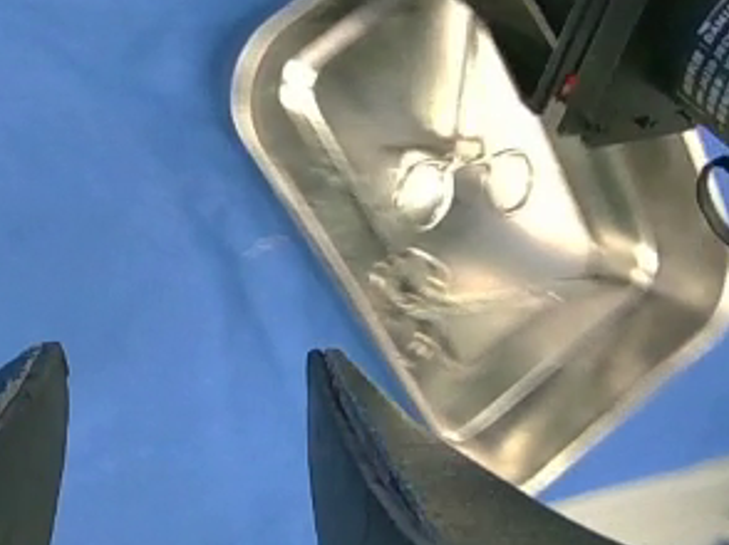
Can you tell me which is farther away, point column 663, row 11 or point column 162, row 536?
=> Point column 162, row 536
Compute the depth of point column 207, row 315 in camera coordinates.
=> 38.0 centimeters
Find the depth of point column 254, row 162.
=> 36.9 centimeters
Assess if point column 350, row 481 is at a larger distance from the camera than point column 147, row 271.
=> No
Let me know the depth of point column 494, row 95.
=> 41.4 centimeters
